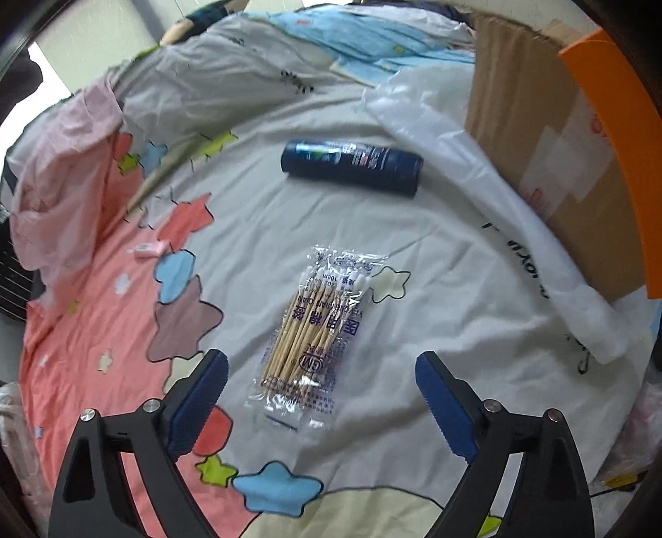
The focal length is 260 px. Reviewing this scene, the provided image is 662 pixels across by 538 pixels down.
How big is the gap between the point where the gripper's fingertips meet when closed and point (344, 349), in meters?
0.04

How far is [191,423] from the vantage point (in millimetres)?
71

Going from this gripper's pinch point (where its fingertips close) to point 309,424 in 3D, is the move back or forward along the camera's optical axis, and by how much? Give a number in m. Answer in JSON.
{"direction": "forward", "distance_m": 0.019}

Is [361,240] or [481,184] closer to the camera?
[481,184]

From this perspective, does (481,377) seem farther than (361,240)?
No

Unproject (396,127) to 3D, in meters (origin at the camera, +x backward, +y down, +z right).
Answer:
(-0.185, -0.136, 0.066)

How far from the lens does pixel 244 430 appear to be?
0.16 meters

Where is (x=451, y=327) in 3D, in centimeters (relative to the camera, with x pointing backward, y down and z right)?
(-15.3, 2.9, 8.7)

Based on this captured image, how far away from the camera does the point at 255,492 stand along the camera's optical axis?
0.14 meters

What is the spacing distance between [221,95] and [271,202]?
8.90 inches

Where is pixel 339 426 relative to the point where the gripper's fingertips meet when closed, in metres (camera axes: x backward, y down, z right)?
(-0.016, 0.057, 0.011)

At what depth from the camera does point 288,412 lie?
15.7 centimetres

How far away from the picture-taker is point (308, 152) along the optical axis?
217 mm

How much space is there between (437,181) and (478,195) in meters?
0.06

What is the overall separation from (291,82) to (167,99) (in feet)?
0.65

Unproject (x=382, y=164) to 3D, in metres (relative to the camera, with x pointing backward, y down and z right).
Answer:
(-0.192, -0.100, 0.051)

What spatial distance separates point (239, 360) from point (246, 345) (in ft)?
0.04

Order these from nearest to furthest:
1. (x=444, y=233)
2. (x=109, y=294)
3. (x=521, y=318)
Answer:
(x=521, y=318)
(x=444, y=233)
(x=109, y=294)

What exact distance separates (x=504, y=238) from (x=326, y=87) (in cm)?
34.9

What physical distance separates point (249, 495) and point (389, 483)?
0.341 feet

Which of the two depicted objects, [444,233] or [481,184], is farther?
[444,233]

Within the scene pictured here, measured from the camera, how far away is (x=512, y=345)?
0.14 meters

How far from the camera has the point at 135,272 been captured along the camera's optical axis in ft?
0.80

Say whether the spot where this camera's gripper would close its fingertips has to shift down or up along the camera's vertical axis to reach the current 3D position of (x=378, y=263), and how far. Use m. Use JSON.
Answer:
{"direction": "up", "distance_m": 0.050}

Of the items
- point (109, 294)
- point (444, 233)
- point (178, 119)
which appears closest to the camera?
point (444, 233)

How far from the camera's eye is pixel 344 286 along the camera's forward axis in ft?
0.59

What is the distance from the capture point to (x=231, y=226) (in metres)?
0.23
